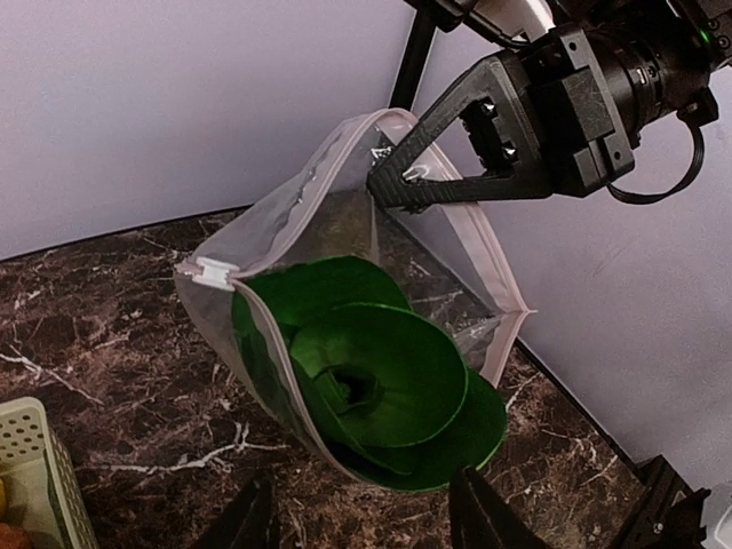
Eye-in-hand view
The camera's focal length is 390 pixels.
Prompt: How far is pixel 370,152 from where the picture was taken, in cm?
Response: 17.5

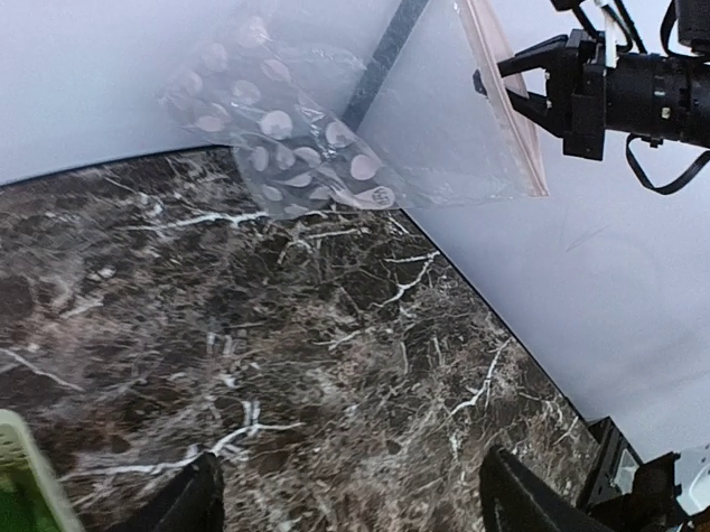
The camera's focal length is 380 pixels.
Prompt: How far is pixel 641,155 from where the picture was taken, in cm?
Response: 41.6

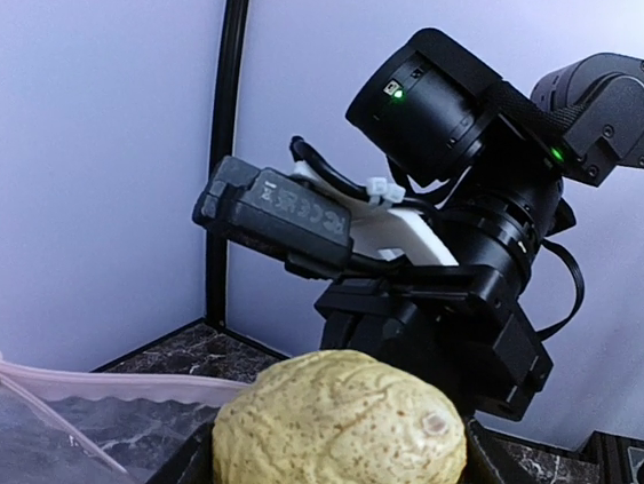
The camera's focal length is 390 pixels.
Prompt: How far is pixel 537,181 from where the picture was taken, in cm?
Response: 17.6

